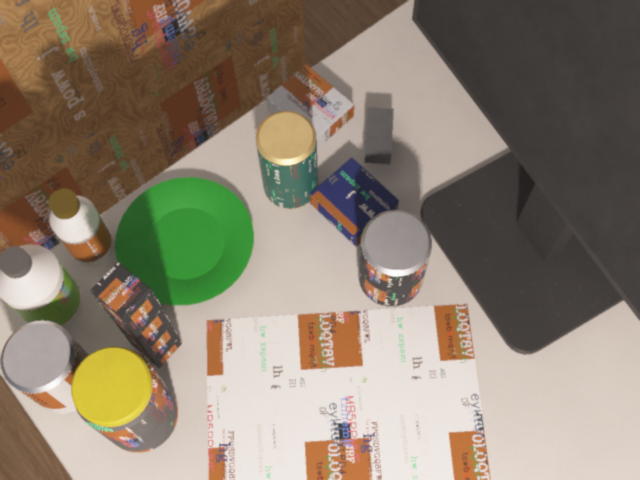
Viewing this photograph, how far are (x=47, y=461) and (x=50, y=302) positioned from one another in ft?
3.090

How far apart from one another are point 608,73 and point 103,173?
1150 mm

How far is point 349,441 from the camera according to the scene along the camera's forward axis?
94.6 centimetres

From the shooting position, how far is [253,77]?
1.757 m

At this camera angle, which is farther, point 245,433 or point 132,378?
point 245,433

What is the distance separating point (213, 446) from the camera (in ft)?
3.105

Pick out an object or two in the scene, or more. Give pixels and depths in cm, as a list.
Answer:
- bottle (80,228): 94.3 cm
- box (137,314): 83.1 cm

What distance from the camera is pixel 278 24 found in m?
1.671

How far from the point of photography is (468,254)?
1017mm

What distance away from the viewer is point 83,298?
101.2 centimetres

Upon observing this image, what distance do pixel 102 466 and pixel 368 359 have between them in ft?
1.010

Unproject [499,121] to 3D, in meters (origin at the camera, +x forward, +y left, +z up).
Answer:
(0.913, -0.186, 0.123)

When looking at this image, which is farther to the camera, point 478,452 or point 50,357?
point 478,452

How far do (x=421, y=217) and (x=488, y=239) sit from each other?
8.2cm

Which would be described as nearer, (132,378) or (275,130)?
(132,378)

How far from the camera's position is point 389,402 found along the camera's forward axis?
962 millimetres

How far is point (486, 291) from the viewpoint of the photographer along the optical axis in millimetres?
999

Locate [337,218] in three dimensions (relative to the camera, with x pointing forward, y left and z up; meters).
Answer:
(1.015, -0.020, 0.025)
